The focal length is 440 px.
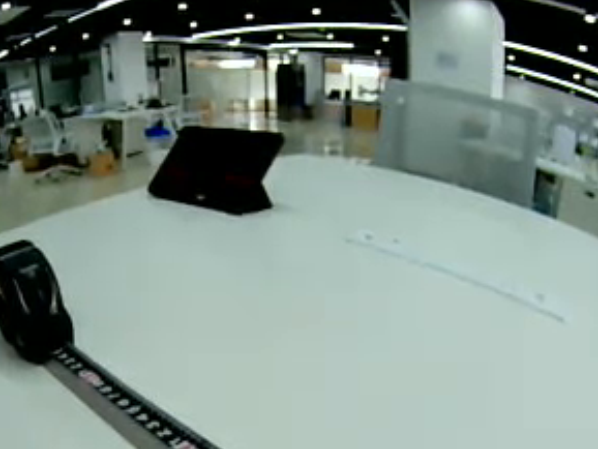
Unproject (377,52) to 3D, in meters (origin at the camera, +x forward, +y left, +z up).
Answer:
(6.135, -1.245, 2.596)

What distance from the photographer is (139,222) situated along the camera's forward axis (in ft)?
1.901

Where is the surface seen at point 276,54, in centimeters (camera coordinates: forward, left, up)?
(628.6, 21.3, 258.3)

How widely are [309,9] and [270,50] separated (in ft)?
2.931

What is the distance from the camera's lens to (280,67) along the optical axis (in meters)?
6.024

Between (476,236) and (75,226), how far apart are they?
57.9 centimetres

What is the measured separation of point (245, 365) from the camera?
29.0cm

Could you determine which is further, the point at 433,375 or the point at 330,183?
the point at 330,183

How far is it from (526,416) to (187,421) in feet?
0.777

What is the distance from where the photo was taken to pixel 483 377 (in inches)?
11.85

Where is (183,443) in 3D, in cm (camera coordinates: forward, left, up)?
(20.5, 6.0, -11.6)

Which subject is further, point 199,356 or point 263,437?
point 199,356

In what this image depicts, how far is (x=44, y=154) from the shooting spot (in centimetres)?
441.1

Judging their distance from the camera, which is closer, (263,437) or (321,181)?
(263,437)

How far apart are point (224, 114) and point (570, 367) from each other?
18.706 feet

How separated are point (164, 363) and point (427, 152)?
1.122 metres

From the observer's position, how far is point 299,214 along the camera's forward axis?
622mm

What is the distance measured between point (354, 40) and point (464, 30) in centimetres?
188.3

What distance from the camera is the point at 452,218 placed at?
0.689 meters

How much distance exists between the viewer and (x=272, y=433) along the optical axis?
0.231 metres

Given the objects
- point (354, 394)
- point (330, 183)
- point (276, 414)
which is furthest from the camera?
point (330, 183)

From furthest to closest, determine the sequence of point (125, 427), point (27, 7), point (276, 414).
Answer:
point (27, 7), point (276, 414), point (125, 427)

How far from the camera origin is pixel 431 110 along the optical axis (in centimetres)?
124.9
